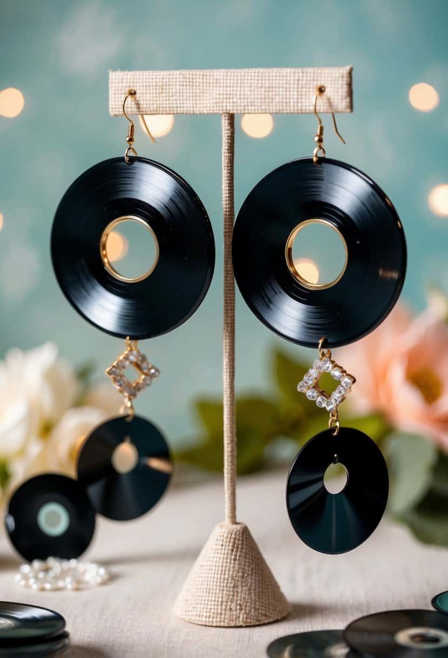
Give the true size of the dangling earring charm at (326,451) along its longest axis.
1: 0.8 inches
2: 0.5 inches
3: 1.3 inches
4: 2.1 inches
4
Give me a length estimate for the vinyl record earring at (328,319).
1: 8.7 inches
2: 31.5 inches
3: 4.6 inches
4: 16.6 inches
3
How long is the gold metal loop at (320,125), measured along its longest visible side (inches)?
0.7 inches
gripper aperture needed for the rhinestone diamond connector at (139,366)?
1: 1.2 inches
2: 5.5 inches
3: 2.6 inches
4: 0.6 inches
4
